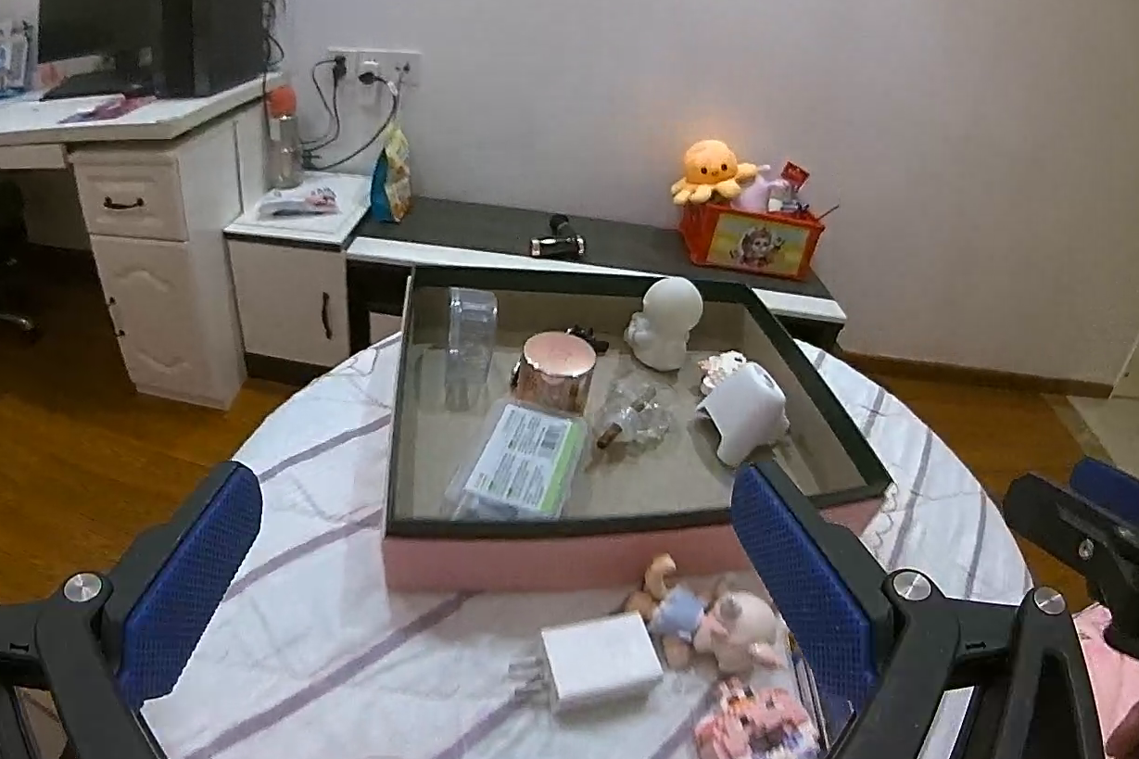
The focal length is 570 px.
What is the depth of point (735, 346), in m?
0.452
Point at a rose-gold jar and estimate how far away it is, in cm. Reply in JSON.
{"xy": [553, 374], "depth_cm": 33.3}
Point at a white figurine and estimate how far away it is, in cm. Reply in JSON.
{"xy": [656, 336], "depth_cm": 41.7}
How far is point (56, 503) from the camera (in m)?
0.943
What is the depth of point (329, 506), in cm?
29.3
